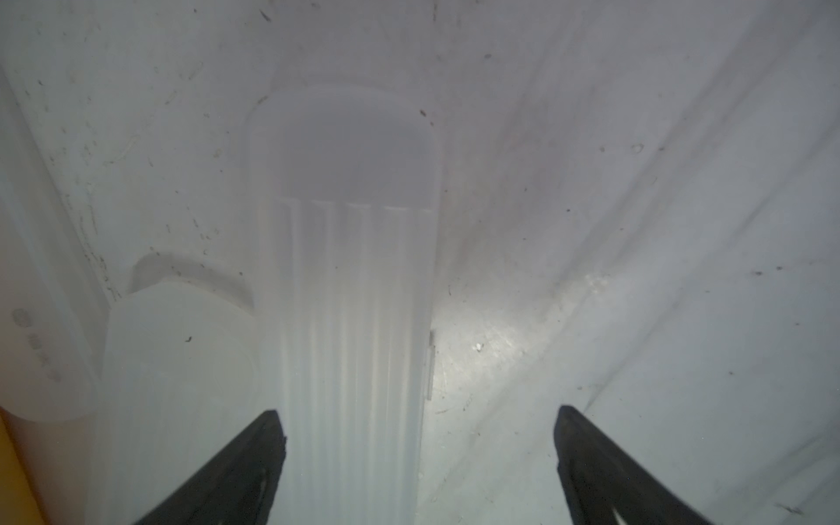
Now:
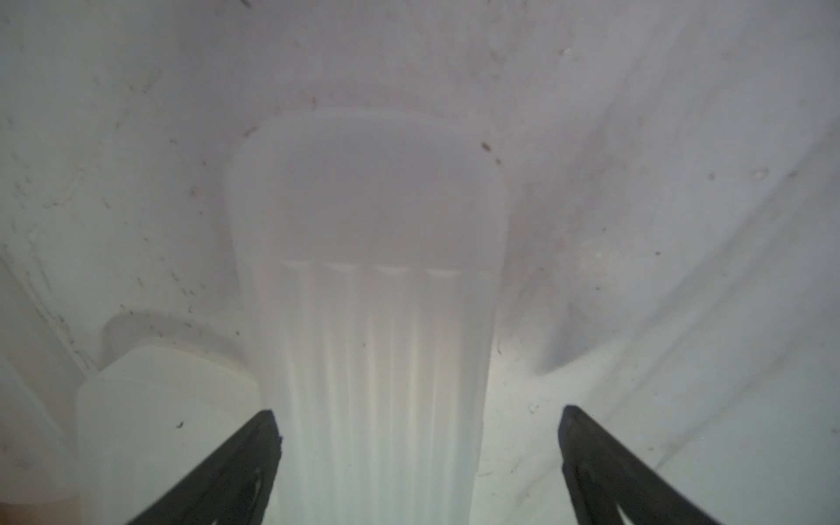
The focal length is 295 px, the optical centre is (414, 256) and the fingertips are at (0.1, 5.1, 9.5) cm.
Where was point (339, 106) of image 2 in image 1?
[327, 86]
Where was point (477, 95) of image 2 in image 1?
[425, 81]
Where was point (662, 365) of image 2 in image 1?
[581, 308]
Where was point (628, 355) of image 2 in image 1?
[553, 298]
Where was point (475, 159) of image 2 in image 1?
[418, 123]
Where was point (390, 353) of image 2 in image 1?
[357, 278]
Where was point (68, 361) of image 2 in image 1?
[101, 296]
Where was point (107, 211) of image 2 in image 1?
[150, 168]
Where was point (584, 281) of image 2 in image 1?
[513, 233]
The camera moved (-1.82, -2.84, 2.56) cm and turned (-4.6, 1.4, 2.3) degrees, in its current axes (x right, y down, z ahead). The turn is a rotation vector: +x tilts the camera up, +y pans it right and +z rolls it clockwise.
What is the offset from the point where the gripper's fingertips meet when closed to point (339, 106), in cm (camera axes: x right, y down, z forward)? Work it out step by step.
In image 1: (327, 86)
Lens distortion: small, but non-square pixels can throw off triangulation
Depth by eye ≈ 8.6 cm
Right of the camera ≈ -2.2 cm
Down from the camera ≈ -4.1 cm
Offset = (right, down, depth) − fingertips = (-2.2, -4.1, 8.6) − (0.1, 5.1, 9.5) = (-2.3, -9.2, -0.9) cm
Between the fingers? no
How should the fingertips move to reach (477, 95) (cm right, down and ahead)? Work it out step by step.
In image 1: (425, 81)
Lens distortion: small
With the camera's turn undone = (425, 81) rotated by (4.6, -1.4, -2.3) degrees = (410, 47)
Parallax in x = 410 − 477 = -67 px
Pixels from centre = 410 − 414 = -4 px
Depth = (focal length × move right − pixels from centre × move ahead) ÷ parallax = (295 × (-1.82) − (-4) × 2.56) ÷ (-67) = (-536.9 − (-10.24)) ÷ (-67) = -526.66 ÷ (-67) = 7.9 cm
Right of the camera ≈ 1.7 cm
Down from the camera ≈ -4.0 cm
Offset = (right, down, depth) − fingertips = (1.7, -4.0, 7.9) − (0.1, 5.1, 9.5) = (1.6, -9.1, -1.6) cm
Between the fingers? no
